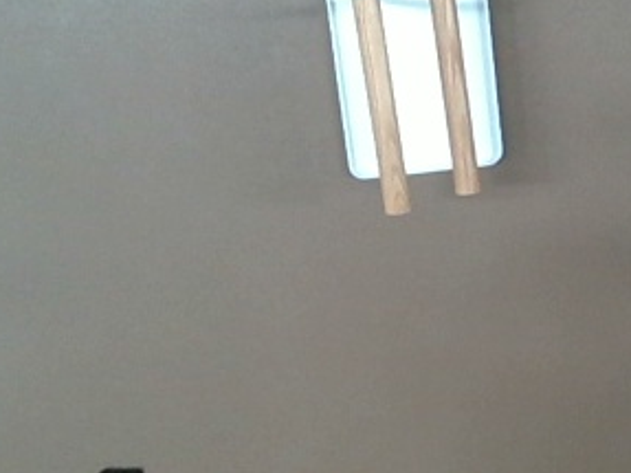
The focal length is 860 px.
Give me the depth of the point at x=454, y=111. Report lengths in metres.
0.475 m
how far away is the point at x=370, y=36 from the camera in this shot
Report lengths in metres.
0.443 m
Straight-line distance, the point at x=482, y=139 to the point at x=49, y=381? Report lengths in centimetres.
36.8 cm
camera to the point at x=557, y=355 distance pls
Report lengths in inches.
23.8 in
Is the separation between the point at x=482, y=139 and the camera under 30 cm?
no
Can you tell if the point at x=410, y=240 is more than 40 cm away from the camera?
yes
